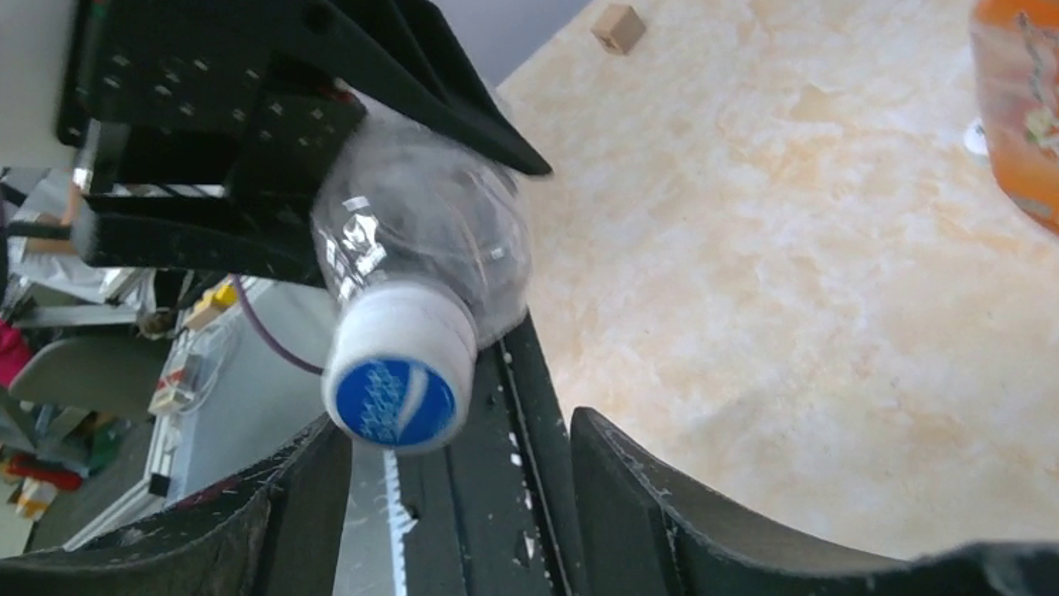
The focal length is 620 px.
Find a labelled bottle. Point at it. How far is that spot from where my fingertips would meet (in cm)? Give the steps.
Where the fingertips would meet: pixel (461, 419), depth ≈ 14.9 cm
Labelled bottle: pixel (421, 230), depth ≈ 15.0 cm
Ahead = object depth − fingertip depth = 15.0 − 14.9 = 0.1 cm
Right of the fingertips ≈ -1.0 cm
Down from the fingertips ≈ -4.6 cm
Distance = √(ahead² + right² + down²) = √(0.1² + (-1.0)² + (-4.6)²) = 4.7 cm
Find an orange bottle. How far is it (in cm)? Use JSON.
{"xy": [1022, 19], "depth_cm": 20.3}
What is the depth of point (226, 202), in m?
0.210
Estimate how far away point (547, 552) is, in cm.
38.6
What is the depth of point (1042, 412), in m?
0.257
